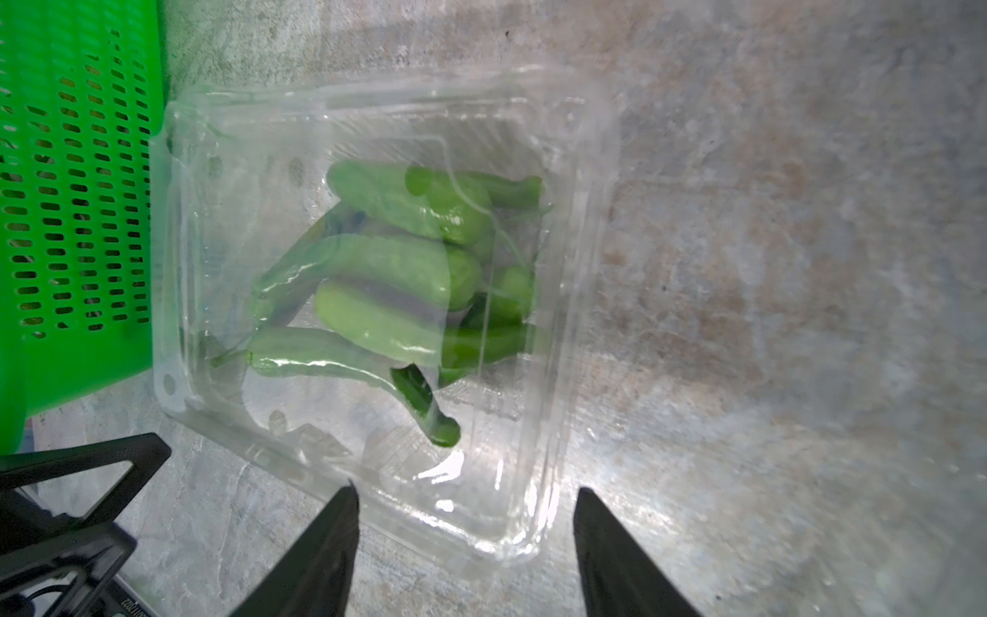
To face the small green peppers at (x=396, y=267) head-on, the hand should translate 3.0 cm to the left and 4.2 cm up.
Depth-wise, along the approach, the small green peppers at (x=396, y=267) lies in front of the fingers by 6.1 cm.
